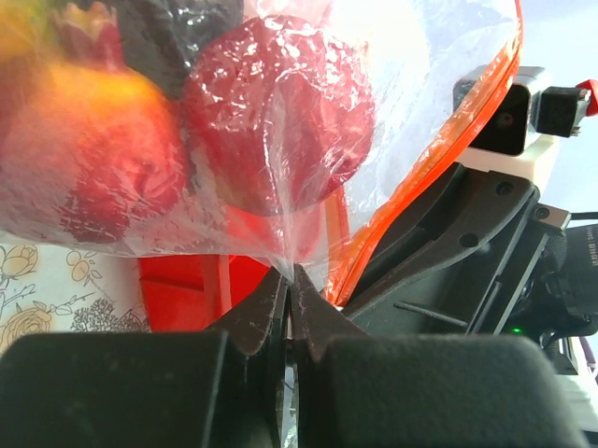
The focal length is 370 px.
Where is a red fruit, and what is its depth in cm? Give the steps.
Location: (278, 103)
Endpoints: (260, 19), (299, 208)
Span in pixels = sqrt((299 - 260)^2 + (208 - 19)^2) = 193 px
Real span ≈ 5.3 cm
Distance from the camera = focal length * real span / span in pixels = 370 * 5.3 / 193 = 10.2 cm
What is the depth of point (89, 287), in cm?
22.6
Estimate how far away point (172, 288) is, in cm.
24.9
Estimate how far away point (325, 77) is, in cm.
9.9
